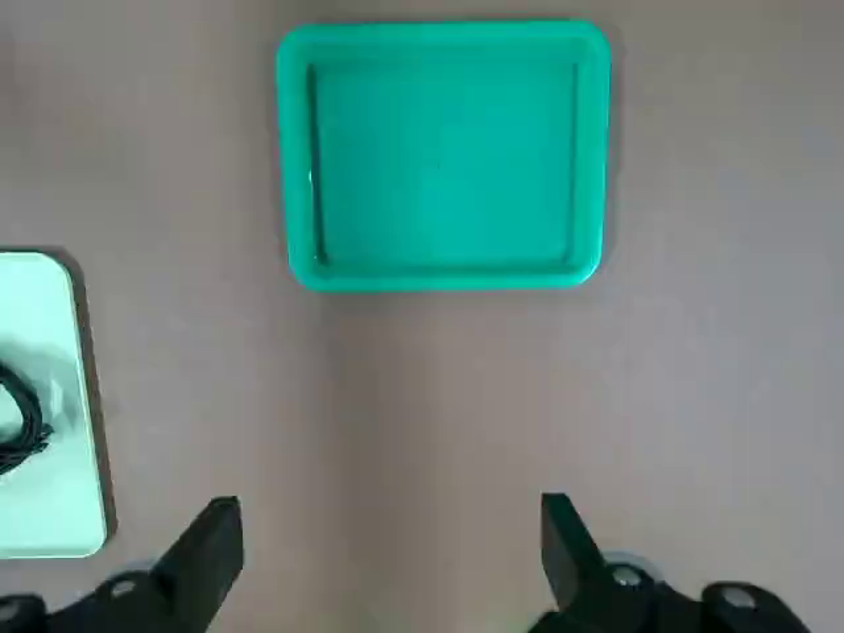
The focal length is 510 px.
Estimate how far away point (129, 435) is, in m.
0.611
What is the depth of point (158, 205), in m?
0.556
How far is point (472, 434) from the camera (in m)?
0.608
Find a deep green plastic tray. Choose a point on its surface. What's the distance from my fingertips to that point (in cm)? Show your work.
Where the fingertips would meet: at (395, 497), depth ≈ 15.6 cm
Deep green plastic tray: at (443, 145), depth ≈ 54.0 cm
Ahead = object depth - fingertip depth = 54.0 - 15.6 = 38.4 cm
Right of the fingertips ≈ 3.0 cm
Down from the fingertips ≈ -23.8 cm
Straight-line distance = sqrt(ahead^2 + right^2 + down^2) = sqrt(38.4^2 + 3.0^2 + (-23.8)^2) = 45.3 cm
